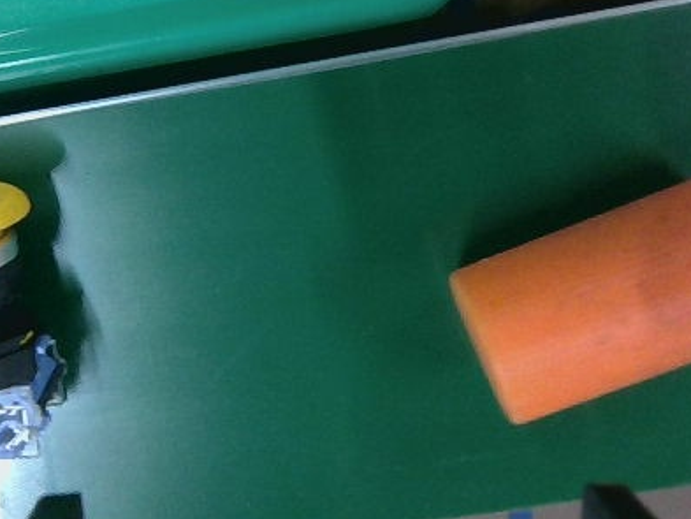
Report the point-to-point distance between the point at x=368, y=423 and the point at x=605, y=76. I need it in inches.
5.0 in or so.
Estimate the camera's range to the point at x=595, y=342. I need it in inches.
Its depth is about 8.9 in.
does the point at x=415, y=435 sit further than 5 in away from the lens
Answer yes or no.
Yes.
